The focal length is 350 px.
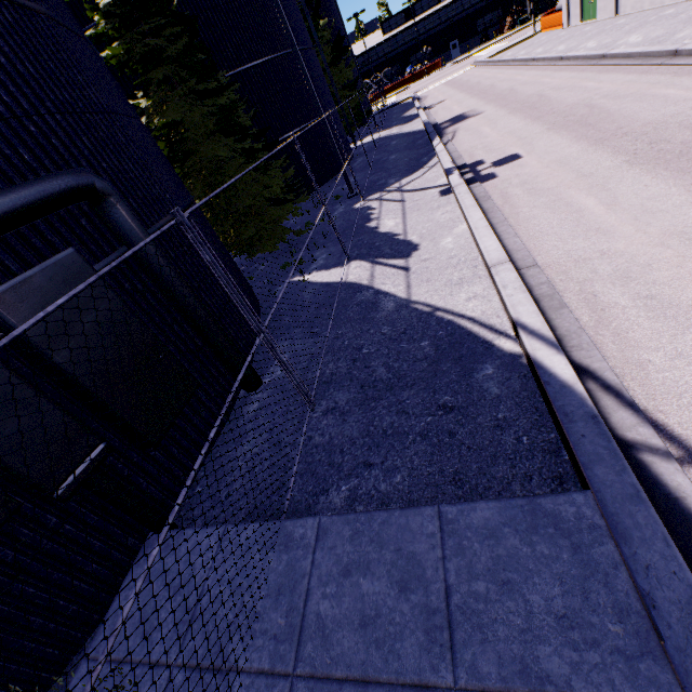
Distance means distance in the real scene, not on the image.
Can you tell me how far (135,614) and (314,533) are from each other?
2.13 metres

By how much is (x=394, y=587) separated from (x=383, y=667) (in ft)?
1.66

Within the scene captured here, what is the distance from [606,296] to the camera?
4703 millimetres

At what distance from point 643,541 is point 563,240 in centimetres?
519

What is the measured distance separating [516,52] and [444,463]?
143ft

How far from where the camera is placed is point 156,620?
3527 mm

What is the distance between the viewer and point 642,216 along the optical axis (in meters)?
5.70

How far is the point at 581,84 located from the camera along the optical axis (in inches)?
536

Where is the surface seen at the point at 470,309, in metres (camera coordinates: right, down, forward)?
(2.18, -0.63, 6.03)

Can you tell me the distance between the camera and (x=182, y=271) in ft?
19.5

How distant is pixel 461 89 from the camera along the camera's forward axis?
91.4 feet

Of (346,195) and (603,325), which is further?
(346,195)

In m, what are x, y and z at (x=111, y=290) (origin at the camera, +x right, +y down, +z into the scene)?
(-2.89, -0.69, 4.27)

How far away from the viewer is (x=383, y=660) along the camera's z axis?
100 inches

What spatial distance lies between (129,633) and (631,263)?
770 cm

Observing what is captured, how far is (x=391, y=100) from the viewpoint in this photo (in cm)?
5153

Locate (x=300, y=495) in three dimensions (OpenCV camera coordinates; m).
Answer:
(-0.55, 1.79, 4.14)

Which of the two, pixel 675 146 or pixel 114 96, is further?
pixel 675 146

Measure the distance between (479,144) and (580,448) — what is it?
13.5 m

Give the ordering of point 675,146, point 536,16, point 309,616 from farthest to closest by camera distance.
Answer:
point 536,16 > point 675,146 > point 309,616

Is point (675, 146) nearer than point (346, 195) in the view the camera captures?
Yes

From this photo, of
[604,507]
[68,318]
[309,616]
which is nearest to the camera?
[604,507]

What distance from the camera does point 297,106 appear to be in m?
17.9
